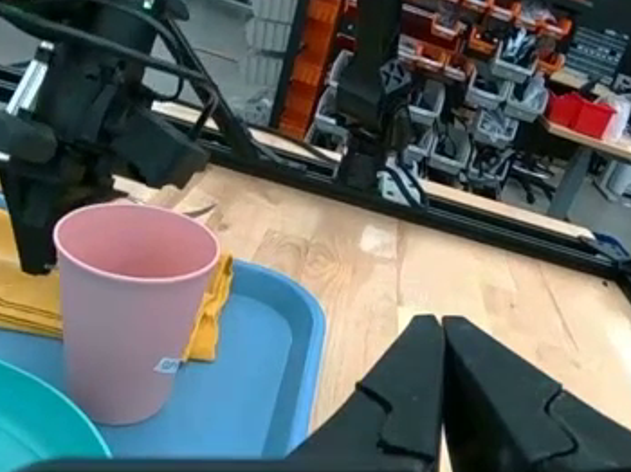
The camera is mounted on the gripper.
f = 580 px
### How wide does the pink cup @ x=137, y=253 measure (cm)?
6.9 centimetres

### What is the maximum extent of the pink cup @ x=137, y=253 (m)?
0.123 metres

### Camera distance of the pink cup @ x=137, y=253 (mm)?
343 millimetres

